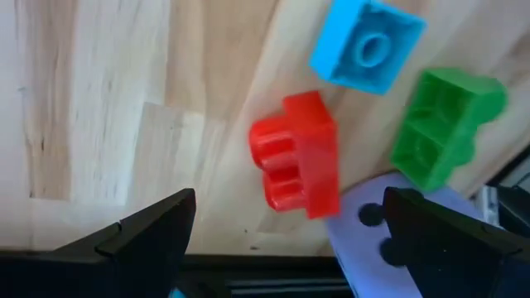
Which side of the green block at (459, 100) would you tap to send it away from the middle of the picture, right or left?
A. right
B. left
B
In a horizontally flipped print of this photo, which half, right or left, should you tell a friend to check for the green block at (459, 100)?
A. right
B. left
B
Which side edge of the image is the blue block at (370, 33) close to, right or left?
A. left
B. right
B
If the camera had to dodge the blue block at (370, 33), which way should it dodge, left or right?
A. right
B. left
B
